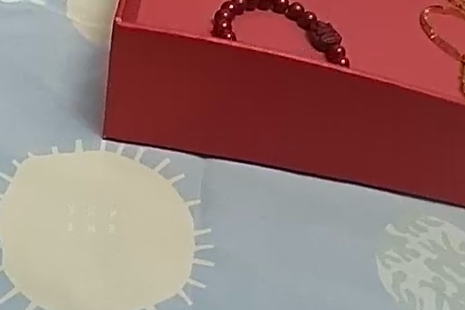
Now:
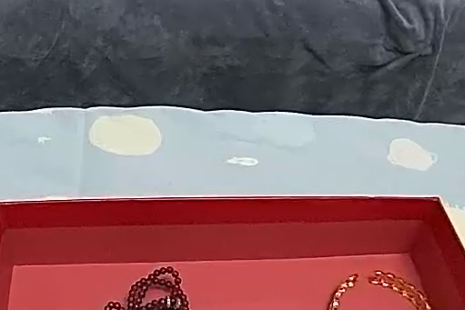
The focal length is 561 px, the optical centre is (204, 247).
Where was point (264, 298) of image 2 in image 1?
out of view
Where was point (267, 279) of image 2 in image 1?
out of view
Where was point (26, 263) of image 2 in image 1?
out of view
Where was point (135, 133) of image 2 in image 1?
out of view
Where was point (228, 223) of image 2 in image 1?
out of view
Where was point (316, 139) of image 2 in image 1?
out of view
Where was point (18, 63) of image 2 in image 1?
out of view
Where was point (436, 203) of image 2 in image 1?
out of view
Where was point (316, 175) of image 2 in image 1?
out of view
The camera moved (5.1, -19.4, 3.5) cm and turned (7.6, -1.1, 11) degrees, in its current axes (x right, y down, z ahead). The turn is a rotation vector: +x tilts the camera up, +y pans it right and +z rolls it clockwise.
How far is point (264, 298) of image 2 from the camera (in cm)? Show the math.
Match in image 1: out of view, so can't triangulate
Depth ≈ 29.8 cm
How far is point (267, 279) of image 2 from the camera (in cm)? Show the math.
Match in image 1: out of view, so can't triangulate
Depth ≈ 30.6 cm
